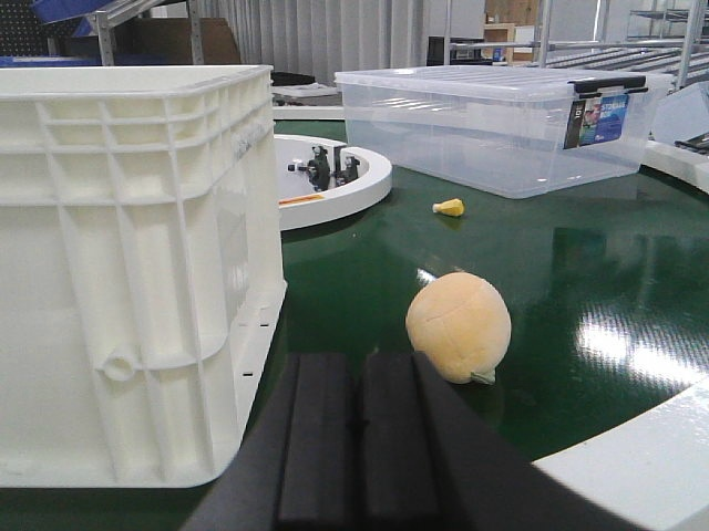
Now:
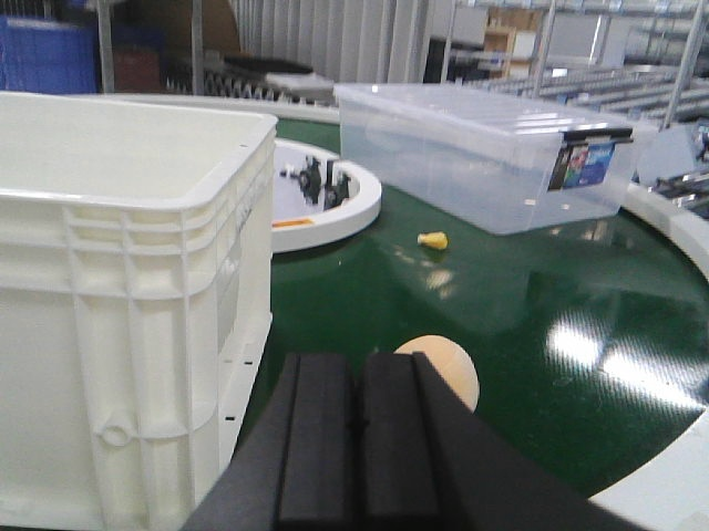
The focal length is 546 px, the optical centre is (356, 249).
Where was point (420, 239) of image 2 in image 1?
[435, 207]
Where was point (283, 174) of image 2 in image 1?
[291, 168]
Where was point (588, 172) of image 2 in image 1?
[604, 126]
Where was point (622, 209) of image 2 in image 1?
[642, 167]
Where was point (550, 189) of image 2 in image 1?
[566, 147]
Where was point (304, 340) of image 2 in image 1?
[321, 302]
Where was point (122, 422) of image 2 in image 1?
[124, 353]
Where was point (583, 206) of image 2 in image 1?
[601, 166]
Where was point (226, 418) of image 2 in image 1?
[243, 374]
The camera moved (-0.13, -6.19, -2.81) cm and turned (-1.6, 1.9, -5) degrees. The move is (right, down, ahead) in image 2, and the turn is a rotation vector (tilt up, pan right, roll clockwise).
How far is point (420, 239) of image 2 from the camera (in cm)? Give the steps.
Same point in image 1: (435, 207)
Lens distortion: small
Without the rotation = (435, 207) rotated by (1.6, -1.9, 5) degrees = (421, 198)
Disparity in y = 198 - 239 = -41 px
Pixels from centre = 198 - 249 = -51 px
Depth = (focal length * move down - pixels from centre * move ahead) / disparity = (546 * (-6.19) - (-51) * (-2.81)) / (-41) = (-3379.74 - 143.31) / (-41) = -3523.05 / (-41) = 85.9 cm
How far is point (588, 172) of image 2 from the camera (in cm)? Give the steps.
Same point in image 1: (604, 126)
Lens distortion: small
Without the rotation = (604, 126) rotated by (1.6, -1.9, 5) degrees = (594, 133)
Disparity in y = 133 - 172 = -39 px
Pixels from centre = 133 - 249 = -116 px
Depth = (focal length * move down - pixels from centre * move ahead) / disparity = (546 * (-6.19) - (-116) * (-2.81)) / (-39) = (-3379.74 - 325.96) / (-39) = -3705.7 / (-39) = 95.0 cm
